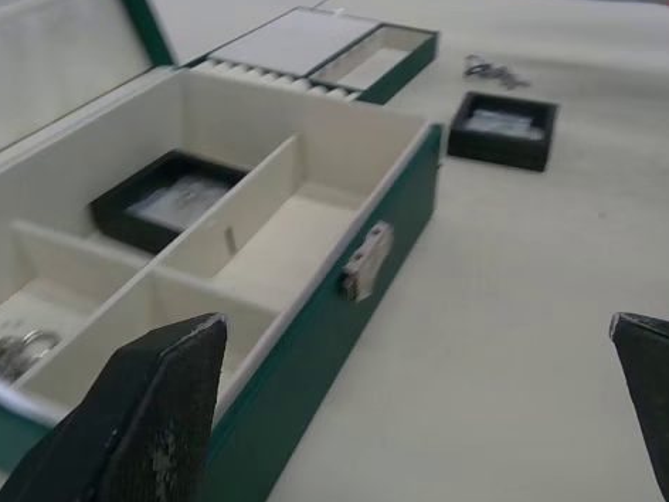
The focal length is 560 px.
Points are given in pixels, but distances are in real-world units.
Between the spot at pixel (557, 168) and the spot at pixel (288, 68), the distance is 22 cm.
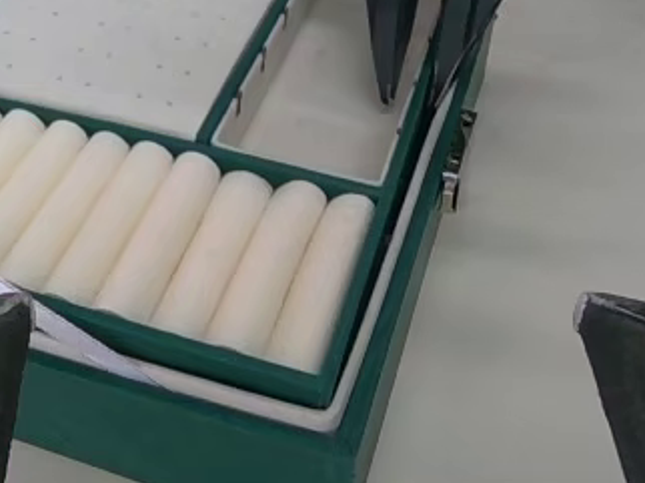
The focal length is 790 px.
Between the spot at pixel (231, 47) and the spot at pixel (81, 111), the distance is 5 cm.
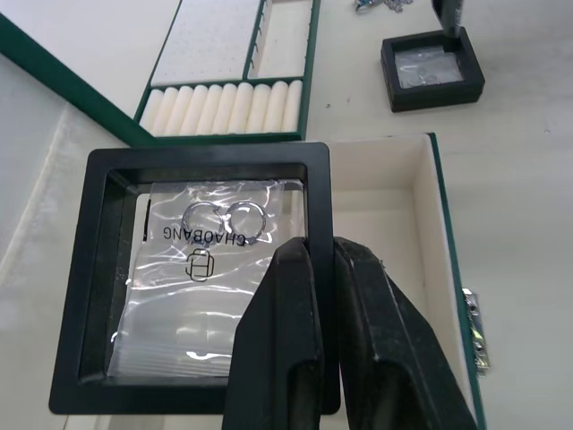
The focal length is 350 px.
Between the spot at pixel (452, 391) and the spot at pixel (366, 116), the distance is 26 cm.
